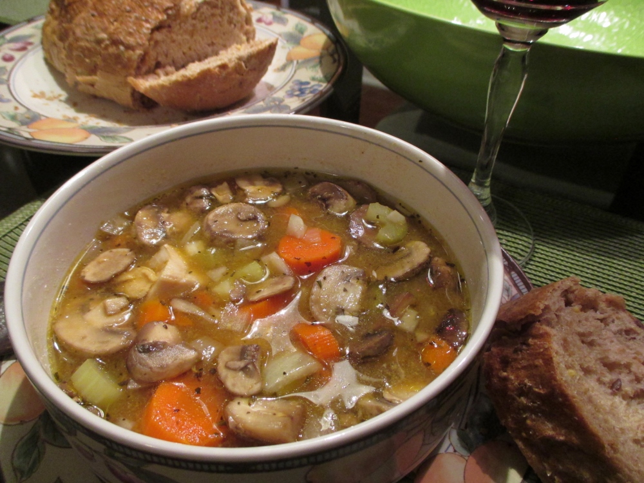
1. Longest dimension, the soup vs the wine glass stem: which is greater?
the soup
2. I want to know how far the carrot chunk @ (185, 413) is from the sliced mushroom @ (96, 330).
1.9 inches
3. Between the soup @ (256, 310) and the wine glass stem @ (498, 114), what's the distance?
5.4 inches
4. For a two-finger grasp, how wide is the carrot chunk @ (185, 413)?
1.0 inches
5. The wine glass stem width?
0.4 inches
